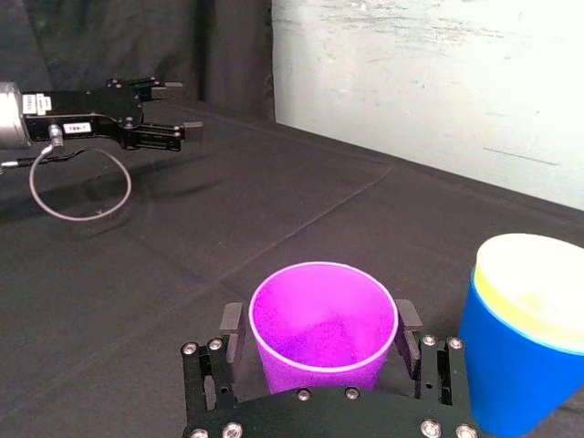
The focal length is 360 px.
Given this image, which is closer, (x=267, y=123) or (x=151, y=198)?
(x=151, y=198)

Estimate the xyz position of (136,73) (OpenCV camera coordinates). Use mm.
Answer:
(-334, -318, 748)

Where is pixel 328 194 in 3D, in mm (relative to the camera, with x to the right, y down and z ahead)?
(38, -35, 421)

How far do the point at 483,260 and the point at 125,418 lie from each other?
7.99 inches

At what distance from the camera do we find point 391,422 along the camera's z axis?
11.2 centimetres

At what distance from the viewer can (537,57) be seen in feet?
1.85

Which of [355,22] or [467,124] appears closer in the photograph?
[467,124]

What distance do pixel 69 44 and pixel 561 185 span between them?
912 mm

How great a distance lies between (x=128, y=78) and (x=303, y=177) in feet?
1.70

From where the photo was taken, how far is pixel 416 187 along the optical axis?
43.4cm

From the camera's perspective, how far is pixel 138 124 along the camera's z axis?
33.3cm

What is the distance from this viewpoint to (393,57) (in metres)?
0.73

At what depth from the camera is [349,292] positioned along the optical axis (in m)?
0.18

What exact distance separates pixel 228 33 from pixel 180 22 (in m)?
0.11

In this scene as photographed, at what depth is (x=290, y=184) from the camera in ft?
1.45

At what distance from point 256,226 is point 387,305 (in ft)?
0.70

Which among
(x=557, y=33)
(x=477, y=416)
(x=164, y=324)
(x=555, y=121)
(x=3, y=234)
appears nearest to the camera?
(x=477, y=416)

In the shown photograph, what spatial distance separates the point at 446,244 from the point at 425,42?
1.662ft

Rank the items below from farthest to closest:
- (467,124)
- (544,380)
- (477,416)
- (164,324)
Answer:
(467,124) > (164,324) > (477,416) > (544,380)

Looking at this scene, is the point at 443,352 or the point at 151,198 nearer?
the point at 443,352

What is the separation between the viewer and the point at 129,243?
13.34 inches

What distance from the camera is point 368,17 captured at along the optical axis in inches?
28.90

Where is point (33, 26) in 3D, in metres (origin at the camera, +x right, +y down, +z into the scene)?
(-0.452, -0.343, 0.615)
